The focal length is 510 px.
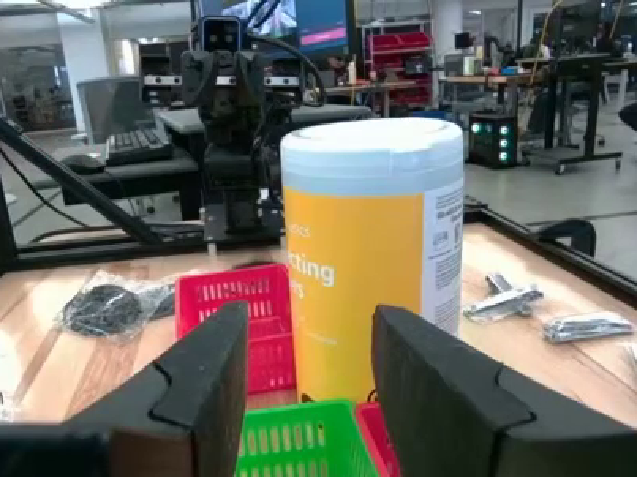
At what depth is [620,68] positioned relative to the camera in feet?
14.830

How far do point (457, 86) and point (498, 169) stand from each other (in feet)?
2.761

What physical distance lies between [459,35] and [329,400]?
4.800 meters

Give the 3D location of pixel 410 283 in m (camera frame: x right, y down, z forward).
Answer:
(0.051, 0.026, 0.300)

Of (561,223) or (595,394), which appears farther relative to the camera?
(561,223)

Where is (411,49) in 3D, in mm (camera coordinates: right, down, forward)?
(794, -1637, 4521)

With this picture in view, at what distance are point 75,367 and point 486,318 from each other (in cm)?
40.3

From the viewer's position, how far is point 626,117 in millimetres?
4696

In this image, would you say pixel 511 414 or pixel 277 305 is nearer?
pixel 511 414

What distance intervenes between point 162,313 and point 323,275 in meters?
0.316

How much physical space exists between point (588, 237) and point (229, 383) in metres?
0.738

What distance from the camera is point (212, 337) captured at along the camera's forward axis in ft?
0.279

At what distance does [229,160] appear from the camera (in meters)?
0.690

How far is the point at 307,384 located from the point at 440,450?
273 mm

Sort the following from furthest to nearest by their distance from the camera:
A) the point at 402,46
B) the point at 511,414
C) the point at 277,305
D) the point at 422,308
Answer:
the point at 402,46 > the point at 277,305 > the point at 422,308 > the point at 511,414

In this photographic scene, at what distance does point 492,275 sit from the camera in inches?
24.14

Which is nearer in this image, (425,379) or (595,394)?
(425,379)

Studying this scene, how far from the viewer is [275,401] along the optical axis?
1.341 feet

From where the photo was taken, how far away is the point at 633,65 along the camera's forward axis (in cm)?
453.1

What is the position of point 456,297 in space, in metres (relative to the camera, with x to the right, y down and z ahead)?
(0.085, 0.037, 0.335)

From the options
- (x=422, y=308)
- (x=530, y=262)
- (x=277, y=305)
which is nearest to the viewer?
(x=422, y=308)

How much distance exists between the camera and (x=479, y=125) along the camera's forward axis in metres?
4.636

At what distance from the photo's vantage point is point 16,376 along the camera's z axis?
1.444 feet
